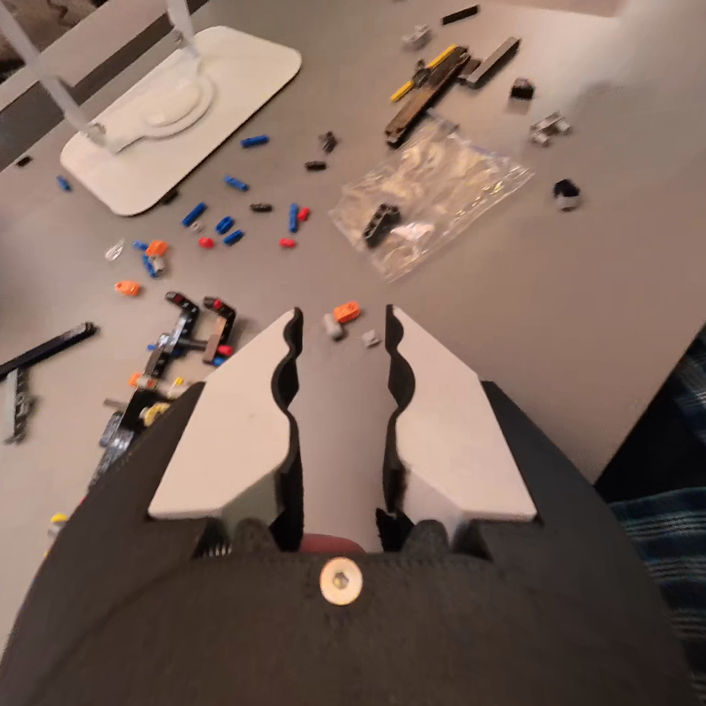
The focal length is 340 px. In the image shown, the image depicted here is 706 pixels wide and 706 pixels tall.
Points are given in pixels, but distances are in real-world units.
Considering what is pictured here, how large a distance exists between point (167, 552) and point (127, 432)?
0.18m

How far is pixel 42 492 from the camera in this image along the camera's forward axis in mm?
207

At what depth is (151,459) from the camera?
0.232 ft

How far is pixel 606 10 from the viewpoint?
25.9 centimetres

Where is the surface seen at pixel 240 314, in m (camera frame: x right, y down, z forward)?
(-0.076, -0.027, 0.226)

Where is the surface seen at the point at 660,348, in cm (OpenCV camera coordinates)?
(15.1, -0.2, 17.1)

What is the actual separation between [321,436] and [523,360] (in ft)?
0.38

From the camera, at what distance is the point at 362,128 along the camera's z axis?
0.27 metres

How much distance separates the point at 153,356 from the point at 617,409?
26.2 centimetres

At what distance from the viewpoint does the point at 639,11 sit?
9.93 inches

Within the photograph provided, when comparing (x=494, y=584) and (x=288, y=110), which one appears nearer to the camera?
(x=494, y=584)

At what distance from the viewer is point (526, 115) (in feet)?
0.78

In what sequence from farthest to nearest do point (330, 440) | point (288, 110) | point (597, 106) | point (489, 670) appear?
point (288, 110) > point (597, 106) > point (330, 440) > point (489, 670)

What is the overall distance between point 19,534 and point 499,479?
0.28 metres

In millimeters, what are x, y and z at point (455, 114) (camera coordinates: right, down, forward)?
(77, -180, 253)

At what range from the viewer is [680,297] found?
17.7 cm

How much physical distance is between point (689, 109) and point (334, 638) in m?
0.33

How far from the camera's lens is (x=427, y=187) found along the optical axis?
0.23 metres

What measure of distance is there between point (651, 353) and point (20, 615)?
233 mm

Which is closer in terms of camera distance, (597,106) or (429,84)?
(597,106)

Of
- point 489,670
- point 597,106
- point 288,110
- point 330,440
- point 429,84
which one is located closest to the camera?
point 489,670

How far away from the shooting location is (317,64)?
307mm
